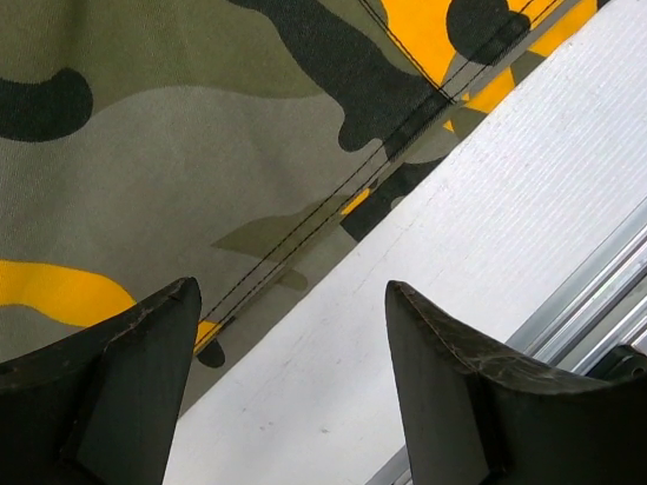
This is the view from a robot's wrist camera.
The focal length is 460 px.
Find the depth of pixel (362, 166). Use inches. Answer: It's 8.0 inches away.
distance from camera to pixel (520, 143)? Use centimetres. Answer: It's about 21.4 centimetres away.
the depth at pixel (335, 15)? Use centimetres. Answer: I'd say 17.9 centimetres.
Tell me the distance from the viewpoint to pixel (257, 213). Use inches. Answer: I'd say 8.0 inches.
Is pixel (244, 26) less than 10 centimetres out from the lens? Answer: No.
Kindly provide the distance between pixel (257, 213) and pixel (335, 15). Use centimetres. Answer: That's roughly 8.6 centimetres.
